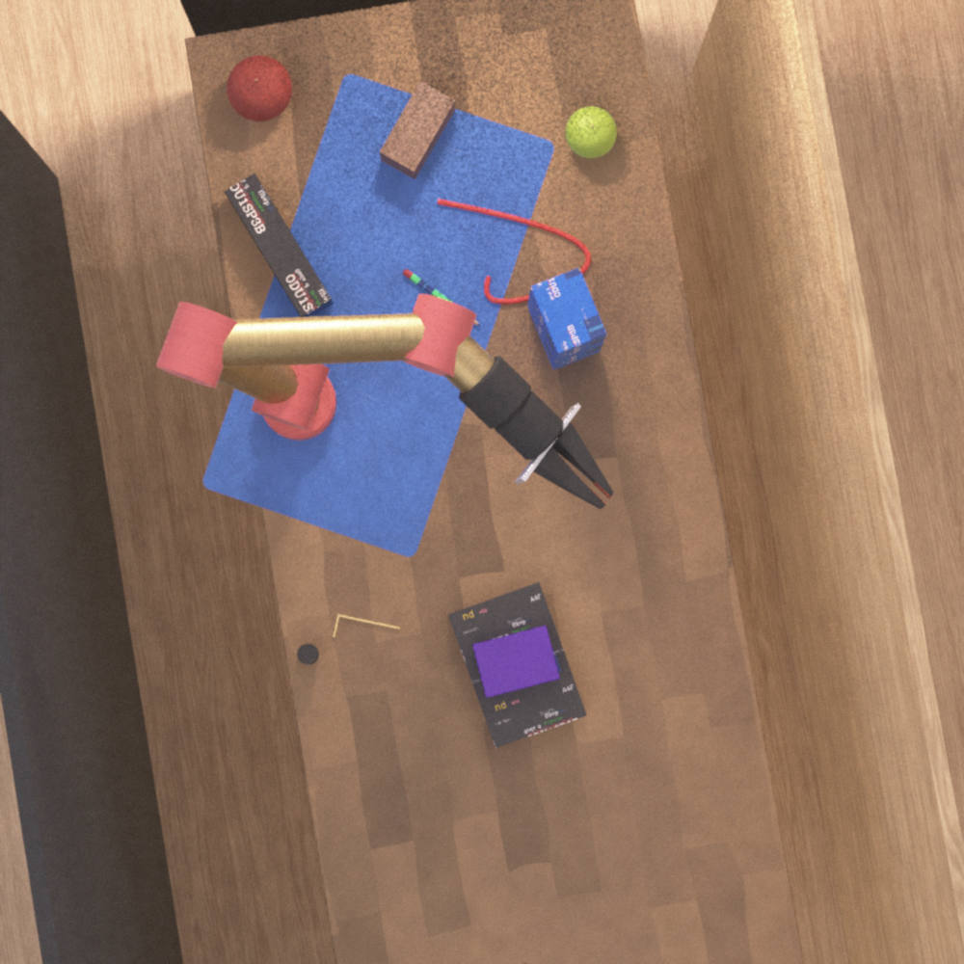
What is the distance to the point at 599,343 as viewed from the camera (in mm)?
3226

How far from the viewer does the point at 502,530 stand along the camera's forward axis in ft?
10.861

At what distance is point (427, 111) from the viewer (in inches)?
129.65

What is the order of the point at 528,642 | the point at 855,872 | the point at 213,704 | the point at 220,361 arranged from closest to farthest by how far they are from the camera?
the point at 220,361 → the point at 528,642 → the point at 855,872 → the point at 213,704

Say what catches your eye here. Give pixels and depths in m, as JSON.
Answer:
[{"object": "book", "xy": [528, 702], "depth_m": 3.268}]

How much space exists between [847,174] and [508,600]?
3.886ft

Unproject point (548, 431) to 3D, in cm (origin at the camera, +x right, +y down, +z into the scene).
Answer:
(8.0, -6.0, 309.0)

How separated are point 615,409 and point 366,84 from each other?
0.530 meters

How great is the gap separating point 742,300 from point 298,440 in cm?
93.9

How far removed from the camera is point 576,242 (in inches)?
131.13

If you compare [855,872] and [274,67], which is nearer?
[274,67]

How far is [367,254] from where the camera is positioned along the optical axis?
10.943 ft

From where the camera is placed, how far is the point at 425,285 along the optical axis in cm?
332.4

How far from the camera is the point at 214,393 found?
13.397ft

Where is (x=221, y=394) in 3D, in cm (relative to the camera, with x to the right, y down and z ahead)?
(-41.1, -13.8, 408.3)

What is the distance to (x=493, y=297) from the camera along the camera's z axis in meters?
3.326

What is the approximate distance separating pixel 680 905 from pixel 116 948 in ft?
2.418
